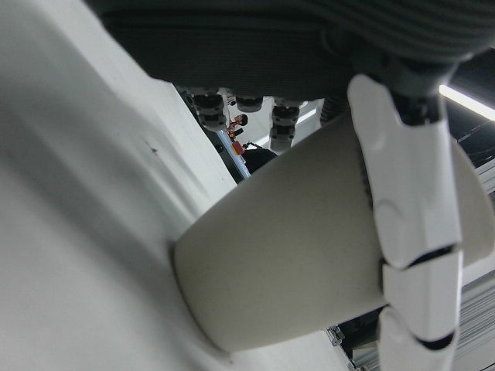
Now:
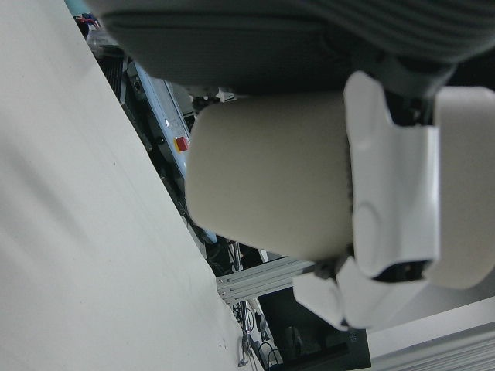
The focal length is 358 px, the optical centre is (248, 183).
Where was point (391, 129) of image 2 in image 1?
moved
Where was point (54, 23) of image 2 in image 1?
hidden
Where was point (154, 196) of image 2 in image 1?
hidden
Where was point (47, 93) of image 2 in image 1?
[178, 124]
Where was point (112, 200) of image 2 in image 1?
hidden
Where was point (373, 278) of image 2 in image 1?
on the gripper
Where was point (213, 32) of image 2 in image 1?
on the gripper
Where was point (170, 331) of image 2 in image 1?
hidden
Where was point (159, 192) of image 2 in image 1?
hidden
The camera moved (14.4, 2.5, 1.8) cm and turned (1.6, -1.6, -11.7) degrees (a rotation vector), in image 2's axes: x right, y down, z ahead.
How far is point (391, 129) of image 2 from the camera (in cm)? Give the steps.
Match in image 1: it moved, so can't triangulate
Depth by eye ≈ 7.6 cm
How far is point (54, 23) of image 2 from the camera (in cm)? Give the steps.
Match in image 1: hidden, so can't triangulate
Depth by eye ≈ 39.9 cm
